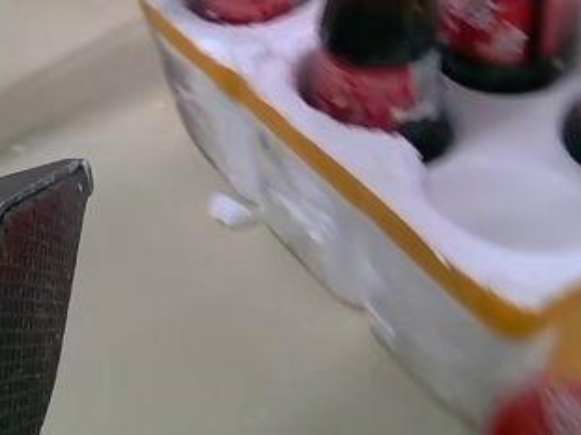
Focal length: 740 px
Where along the depth axis is the spot at x=398, y=230, counting from the camera, in centimetres? Roughly is fine. Write numbers in words.
twenty-five centimetres
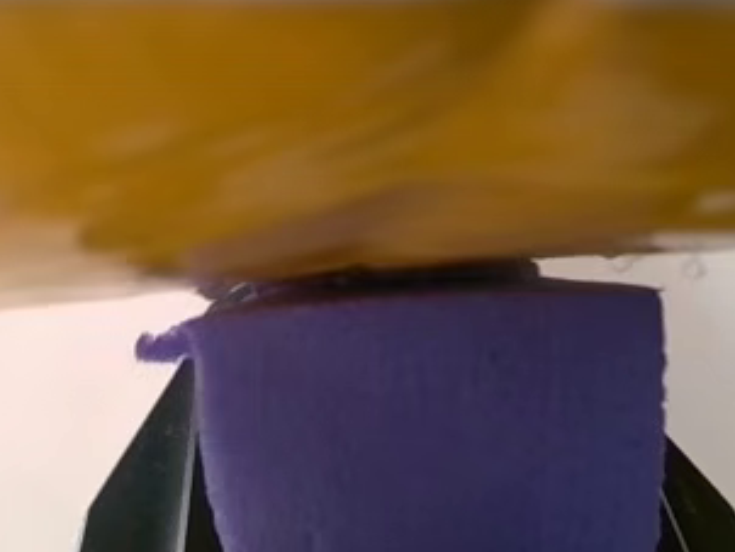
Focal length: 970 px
Where along the depth axis is the spot at x=519, y=297, counting from the camera, in centimetres? Roughly is fine. Write numbers in words.
six centimetres
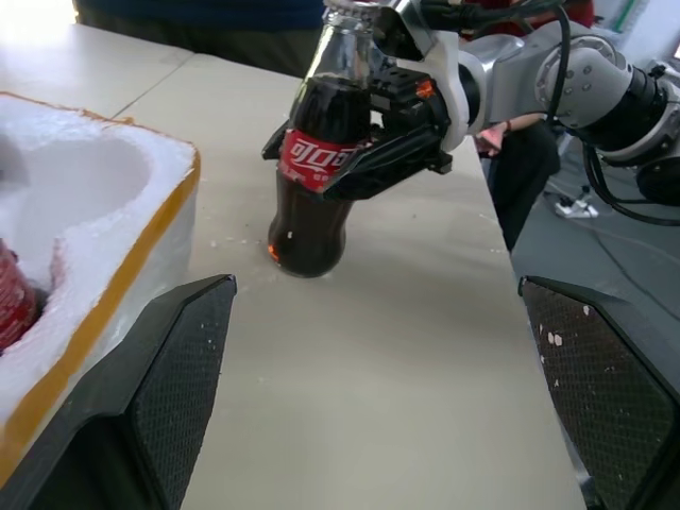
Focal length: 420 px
Where along the depth axis is the spot at x=380, y=266, counting from the camera, in centimetres? Roughly is fine. Write numbers in words.
thirty-three centimetres
